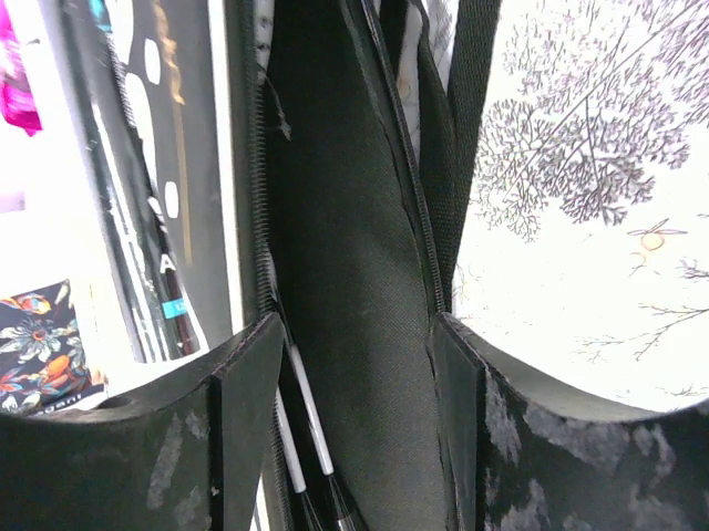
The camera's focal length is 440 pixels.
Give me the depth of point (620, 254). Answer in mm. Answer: 162
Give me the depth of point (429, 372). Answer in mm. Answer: 230
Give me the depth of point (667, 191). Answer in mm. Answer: 148
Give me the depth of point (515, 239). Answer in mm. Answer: 188
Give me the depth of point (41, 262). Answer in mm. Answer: 567
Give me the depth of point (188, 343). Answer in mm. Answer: 365
